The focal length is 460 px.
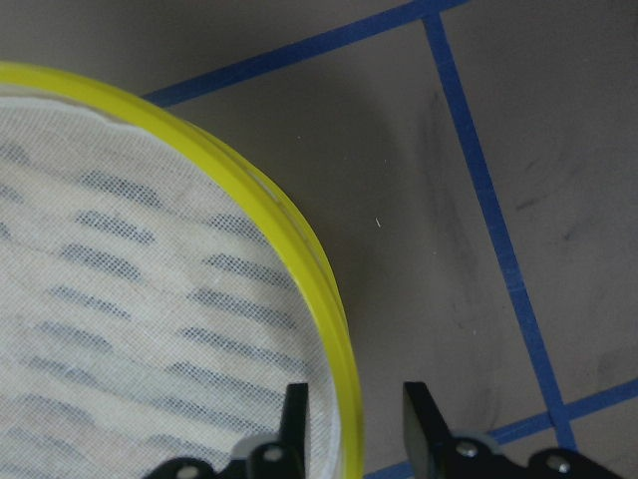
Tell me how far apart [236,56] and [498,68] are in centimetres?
14.1

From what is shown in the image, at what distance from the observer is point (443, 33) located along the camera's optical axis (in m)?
0.247

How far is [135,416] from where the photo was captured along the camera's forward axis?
6.61 inches

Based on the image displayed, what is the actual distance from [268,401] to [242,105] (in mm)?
155

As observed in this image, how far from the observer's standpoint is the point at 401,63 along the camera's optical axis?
0.248 m

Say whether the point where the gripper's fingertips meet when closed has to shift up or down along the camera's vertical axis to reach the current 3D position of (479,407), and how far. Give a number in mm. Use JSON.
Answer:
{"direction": "down", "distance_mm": 36}

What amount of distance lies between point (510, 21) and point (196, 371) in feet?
0.772

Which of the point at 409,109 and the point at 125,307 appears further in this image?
the point at 409,109

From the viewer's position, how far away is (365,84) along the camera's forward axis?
24.8cm

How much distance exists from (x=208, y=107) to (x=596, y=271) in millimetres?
232

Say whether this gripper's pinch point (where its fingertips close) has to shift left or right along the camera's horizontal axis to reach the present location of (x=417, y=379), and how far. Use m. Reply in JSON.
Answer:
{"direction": "right", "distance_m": 0.041}

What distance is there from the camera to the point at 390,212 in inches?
9.93

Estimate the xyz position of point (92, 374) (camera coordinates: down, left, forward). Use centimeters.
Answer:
(5.0, 8.4, 16.7)

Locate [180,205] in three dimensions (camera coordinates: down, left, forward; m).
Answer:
(-0.011, 0.051, 0.163)

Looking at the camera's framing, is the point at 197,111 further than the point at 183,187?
Yes

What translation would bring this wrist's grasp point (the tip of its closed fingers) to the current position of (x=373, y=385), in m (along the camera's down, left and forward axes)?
(0.023, -0.016, 0.098)

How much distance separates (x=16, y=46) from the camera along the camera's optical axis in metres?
0.243

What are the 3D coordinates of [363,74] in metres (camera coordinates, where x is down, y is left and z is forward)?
(-0.087, -0.021, 0.248)

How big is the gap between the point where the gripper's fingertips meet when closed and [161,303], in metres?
0.078

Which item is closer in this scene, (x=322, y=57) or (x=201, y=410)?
(x=201, y=410)

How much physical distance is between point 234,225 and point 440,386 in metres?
0.162

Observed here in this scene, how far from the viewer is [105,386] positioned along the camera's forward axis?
0.548ft

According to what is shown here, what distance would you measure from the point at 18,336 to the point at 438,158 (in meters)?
0.208

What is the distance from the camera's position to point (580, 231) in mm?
255

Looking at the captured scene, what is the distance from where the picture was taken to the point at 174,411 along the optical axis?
168 mm
